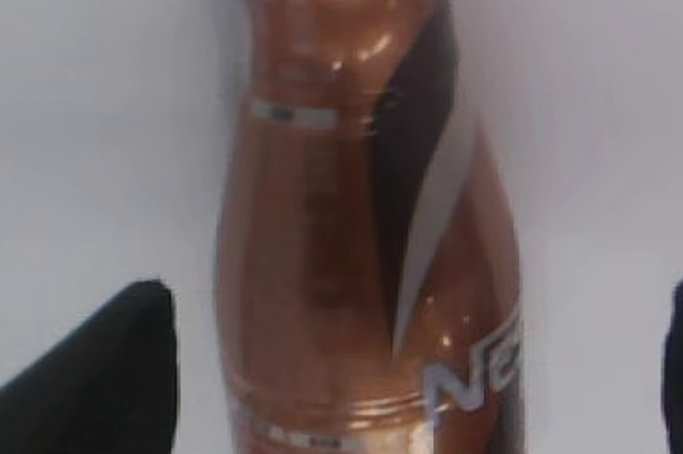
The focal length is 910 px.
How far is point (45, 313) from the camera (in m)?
0.20
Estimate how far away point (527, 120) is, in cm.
19.1
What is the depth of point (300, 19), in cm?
13.7
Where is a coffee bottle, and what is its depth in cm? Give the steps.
Location: (367, 302)
Opposite edges: (231, 156), (487, 147)
Span in pixels = √((487 − 231)² + (156 − 147)²) = 256 px
Physical span ≈ 4.4 cm
Depth = focal length × physical span ÷ span in pixels = 910 × 4.4 ÷ 256 = 15.6 cm
